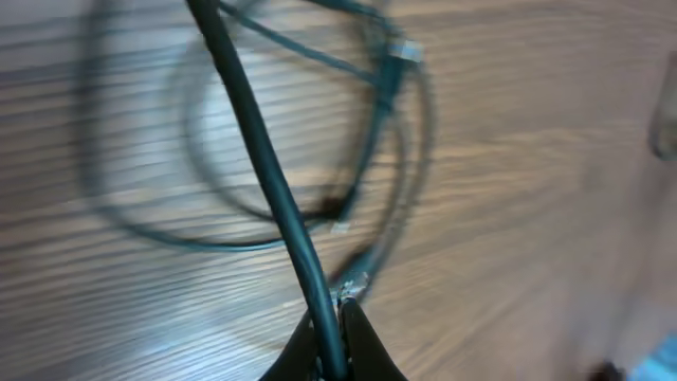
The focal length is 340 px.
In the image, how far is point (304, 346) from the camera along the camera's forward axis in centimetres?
6.5

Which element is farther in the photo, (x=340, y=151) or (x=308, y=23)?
(x=340, y=151)

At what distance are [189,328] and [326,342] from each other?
5.85 inches

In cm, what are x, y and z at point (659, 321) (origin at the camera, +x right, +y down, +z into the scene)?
(54.4, 22.0, 57.9)

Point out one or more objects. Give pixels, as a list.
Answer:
- black cable [259,148]

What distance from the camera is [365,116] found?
22.0cm

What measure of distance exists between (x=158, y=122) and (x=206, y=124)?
2.2 centimetres

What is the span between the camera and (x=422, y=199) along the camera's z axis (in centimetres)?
25.7

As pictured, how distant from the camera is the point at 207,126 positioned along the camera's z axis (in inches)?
6.85

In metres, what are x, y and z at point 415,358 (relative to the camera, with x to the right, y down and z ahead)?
(0.063, 0.138, 0.283)

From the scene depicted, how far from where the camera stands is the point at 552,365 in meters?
0.41

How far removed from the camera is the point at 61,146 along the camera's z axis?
0.479 feet

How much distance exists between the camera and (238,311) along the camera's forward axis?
19.8 cm

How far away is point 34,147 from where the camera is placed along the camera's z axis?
0.464 feet

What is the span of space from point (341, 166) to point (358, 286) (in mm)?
86

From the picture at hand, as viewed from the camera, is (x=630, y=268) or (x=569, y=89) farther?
(x=630, y=268)

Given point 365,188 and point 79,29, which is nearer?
point 79,29
